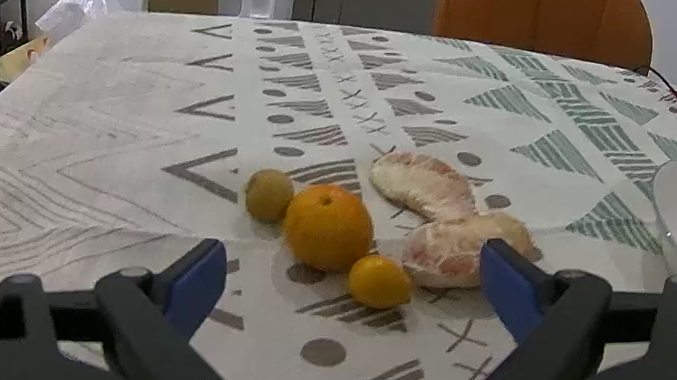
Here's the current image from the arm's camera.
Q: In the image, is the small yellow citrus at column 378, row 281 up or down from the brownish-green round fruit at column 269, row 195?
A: down
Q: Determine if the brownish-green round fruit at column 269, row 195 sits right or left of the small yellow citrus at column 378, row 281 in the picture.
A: left
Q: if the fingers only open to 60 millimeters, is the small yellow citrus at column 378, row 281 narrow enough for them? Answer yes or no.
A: yes
